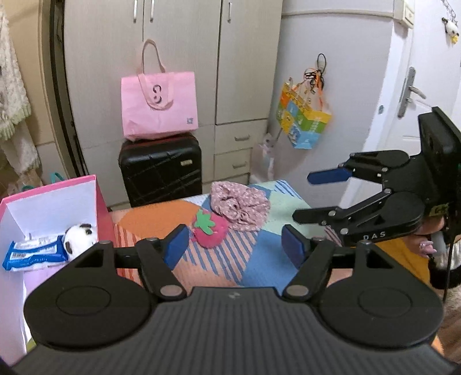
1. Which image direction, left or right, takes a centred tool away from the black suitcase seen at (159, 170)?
Right.
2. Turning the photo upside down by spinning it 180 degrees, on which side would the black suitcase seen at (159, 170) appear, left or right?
Right.
